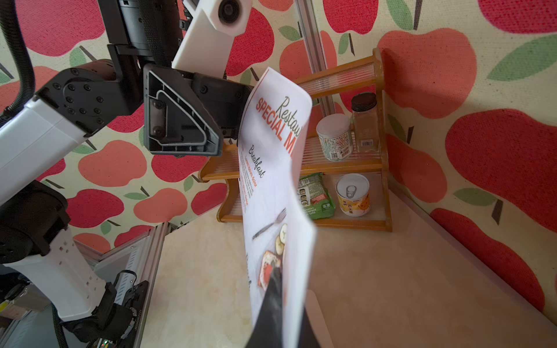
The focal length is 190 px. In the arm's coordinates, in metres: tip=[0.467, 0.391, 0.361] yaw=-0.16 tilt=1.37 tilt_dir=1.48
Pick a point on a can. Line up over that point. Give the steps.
Can: pixel (352, 195)
Where the gripper would land: below the picture
Error right in the picture: about 0.081 m
Error up in the picture: about 0.268 m
Picture right, in the arm's axes = (cos(yaw), sin(yaw)) = (cos(-0.16), sin(-0.16)) = (0.987, -0.159)
Picture up, in the arm's axes = (-sin(yaw), cos(yaw)) = (0.159, 0.987)
Move = error right * picture right + error up * picture up = 0.081 * (0.987, -0.159) + 0.268 * (0.159, 0.987) = (0.123, 0.252) m
Target = tip + move = (0.467, 0.391) + (0.123, 0.252) = (0.590, 0.643) m
Distance to move = sqrt(0.123^2 + 0.252^2) = 0.280 m
Lined up before moving (within 0.02 m)? 0.280 >= 0.02, so no
